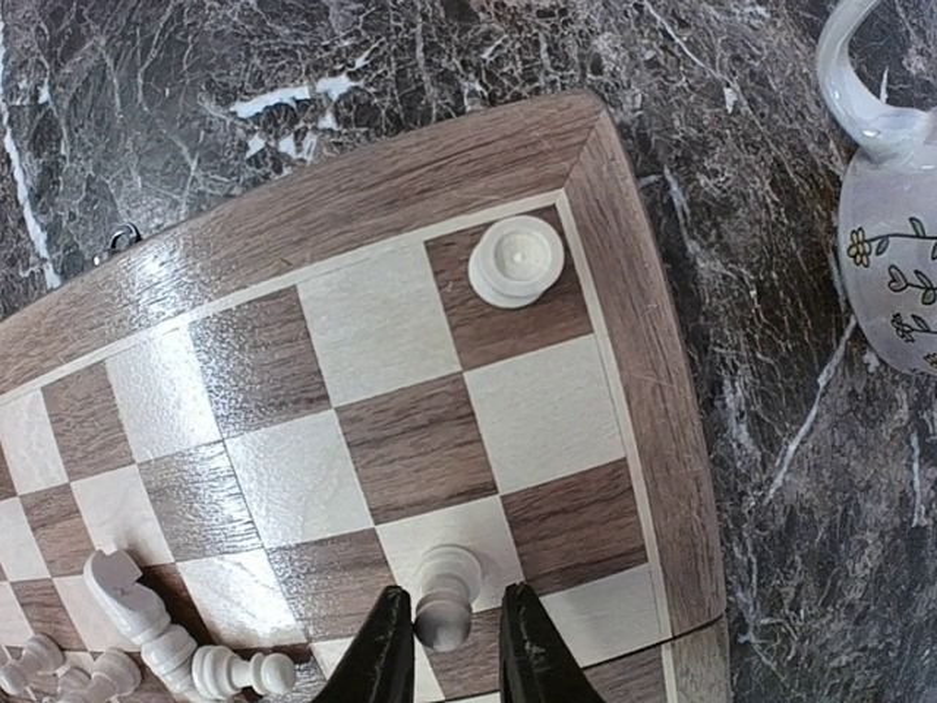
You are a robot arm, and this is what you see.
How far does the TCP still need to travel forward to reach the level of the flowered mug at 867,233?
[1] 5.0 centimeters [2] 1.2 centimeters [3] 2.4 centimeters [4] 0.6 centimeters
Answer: 1
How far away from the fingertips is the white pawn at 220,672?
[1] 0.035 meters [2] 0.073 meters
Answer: 2
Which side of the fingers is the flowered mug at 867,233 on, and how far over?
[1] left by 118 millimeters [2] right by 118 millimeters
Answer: 2
